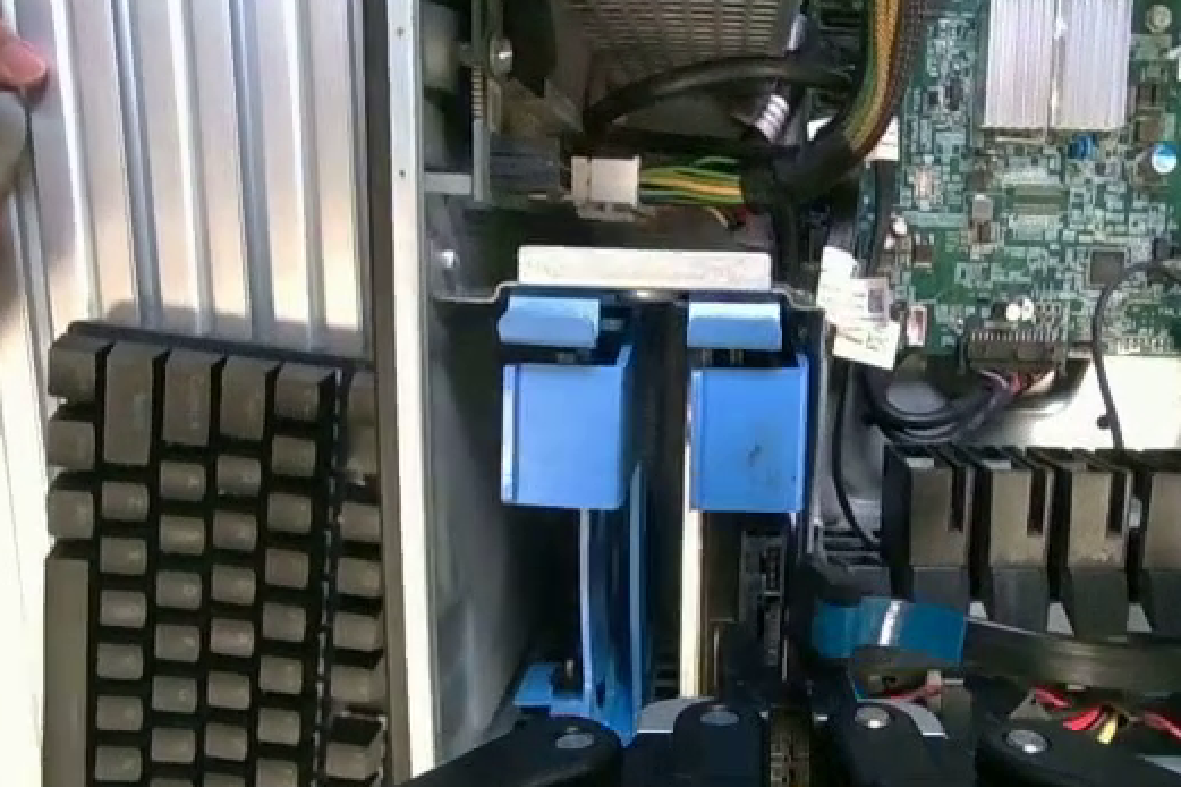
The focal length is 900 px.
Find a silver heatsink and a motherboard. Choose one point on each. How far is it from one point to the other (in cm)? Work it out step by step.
Silver heatsink: at (1059, 39), depth ≈ 27.4 cm
Motherboard: at (1109, 112), depth ≈ 27.6 cm
Gap in the image plane ≈ 2.7 cm
Depth gap = 27.6 - 27.4 = 0.2 cm
Distance = sqrt(gap in the image plane^2 + depth gap^2) = sqrt(2.7^2 + 0.2^2) = 2.7 cm
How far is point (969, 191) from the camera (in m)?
0.29
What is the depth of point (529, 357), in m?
0.17
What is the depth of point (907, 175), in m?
0.29
